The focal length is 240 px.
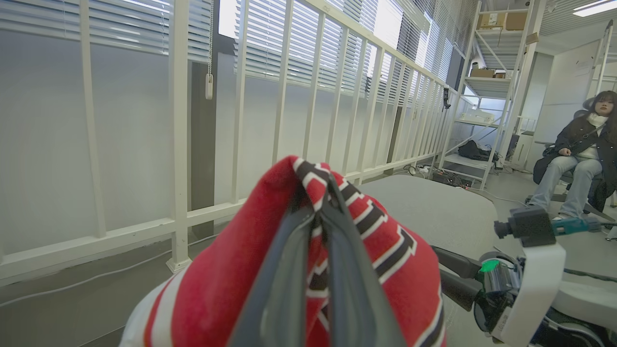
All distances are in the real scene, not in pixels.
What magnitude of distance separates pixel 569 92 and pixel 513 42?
47.02 inches

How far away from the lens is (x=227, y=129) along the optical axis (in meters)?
1.020

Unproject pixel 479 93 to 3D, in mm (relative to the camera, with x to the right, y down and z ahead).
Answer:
(2599, -1094, 3479)

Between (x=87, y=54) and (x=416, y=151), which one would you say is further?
(x=416, y=151)

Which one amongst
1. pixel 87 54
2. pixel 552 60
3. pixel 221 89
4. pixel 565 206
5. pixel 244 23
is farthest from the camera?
pixel 552 60

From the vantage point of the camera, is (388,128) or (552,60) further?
(552,60)

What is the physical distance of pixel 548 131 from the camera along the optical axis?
3.315 metres

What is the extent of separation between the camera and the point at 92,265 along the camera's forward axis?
72.5cm

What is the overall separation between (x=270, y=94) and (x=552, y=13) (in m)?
4.355

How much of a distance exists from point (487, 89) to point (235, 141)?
3.805 meters

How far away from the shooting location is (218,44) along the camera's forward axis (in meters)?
0.832

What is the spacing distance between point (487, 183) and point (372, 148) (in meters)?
1.801

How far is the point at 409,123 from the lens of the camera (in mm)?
2489

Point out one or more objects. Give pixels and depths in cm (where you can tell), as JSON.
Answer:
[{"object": "metal shelf rack", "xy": [487, 87], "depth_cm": 315.7}, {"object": "chair", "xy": [578, 113]}]

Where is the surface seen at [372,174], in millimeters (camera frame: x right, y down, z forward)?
(558, 77, 2028)

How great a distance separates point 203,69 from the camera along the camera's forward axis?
0.808 metres

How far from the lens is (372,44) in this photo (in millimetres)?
1544

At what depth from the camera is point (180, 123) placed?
676 mm
